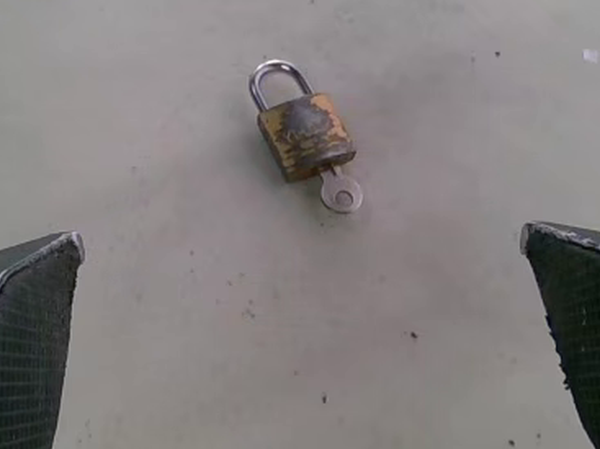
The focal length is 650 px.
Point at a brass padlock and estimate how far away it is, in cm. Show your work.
Pixel: (304, 131)
Opposite edges: (274, 154), (340, 120)
Span in the image = √((340 - 274)² + (154 - 120)²) = 74 px
Actual span ≈ 2.4 cm
Distance = focal length · actual span / span in the image = 650 · 2.4 / 74 = 21.1 cm
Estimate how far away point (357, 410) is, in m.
0.170
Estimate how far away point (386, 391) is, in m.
0.173
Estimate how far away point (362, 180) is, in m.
0.207
